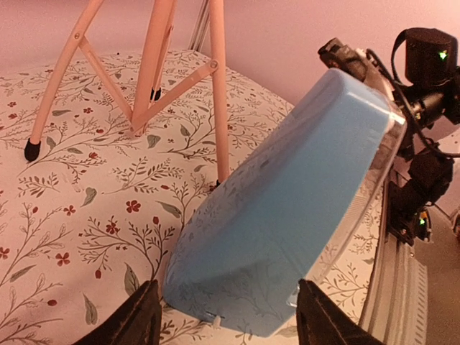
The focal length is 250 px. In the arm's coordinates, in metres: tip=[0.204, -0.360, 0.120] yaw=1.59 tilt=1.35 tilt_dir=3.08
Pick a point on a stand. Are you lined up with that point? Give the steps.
Stand: pixel (142, 111)
Spot straight below the gripper: (179, 339)
Offset right in the picture ≈ -0.092 m
Offset up in the picture ≈ 0.222 m
Picture right, in the arm's axes = (cos(yaw), sin(yaw)) = (cos(1.59), sin(1.59)) = (-0.019, 1.000)
Picture up, in the arm's axes = (-sin(yaw), cos(yaw)) = (-1.000, -0.019)
Move = offset right × picture right + offset up × picture up = -0.092 × (-0.019, 1.000) + 0.222 × (-1.000, -0.019) = (-0.220, -0.096) m
Target = tip + move = (0.204, -0.360) + (-0.220, -0.096) = (-0.016, -0.456) m
Distance to move = √((-0.220)² + (-0.096)²) = 0.240 m
Lined up (within 0.02 m)? 0.240 ≥ 0.02, so no
